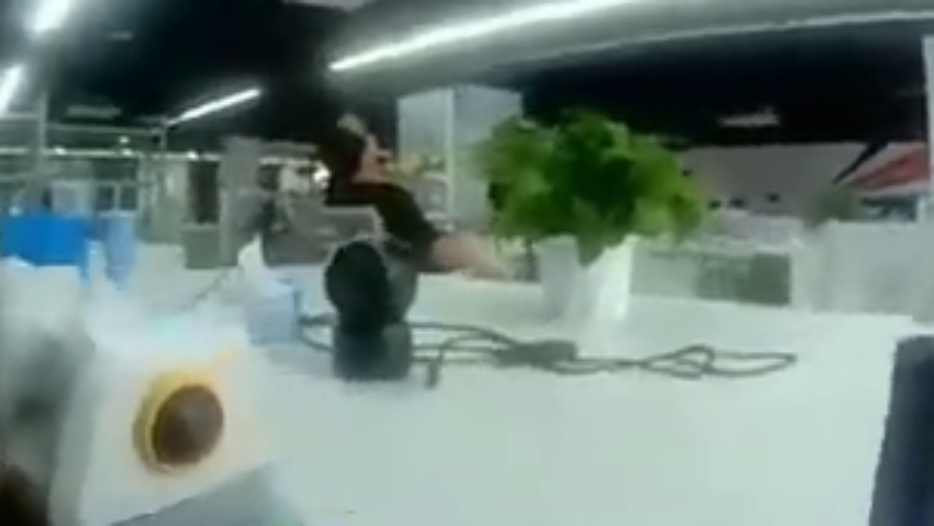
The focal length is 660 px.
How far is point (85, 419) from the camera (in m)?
0.122
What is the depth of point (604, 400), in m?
0.566
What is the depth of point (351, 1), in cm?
415.7
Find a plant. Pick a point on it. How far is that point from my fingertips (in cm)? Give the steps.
Where the fingertips would meet: at (576, 502), depth ≈ 12.8 cm
Plant: at (586, 177), depth ≈ 93.2 cm
Forward = object depth − fingertip depth = 93.2 − 12.8 = 80.4 cm
Right of the fingertips ≈ 8.0 cm
Down from the fingertips ≈ -13.7 cm
Distance = √(forward² + right² + down²) = √(80.4² + 8.0² + (-13.7)²) = 82.0 cm
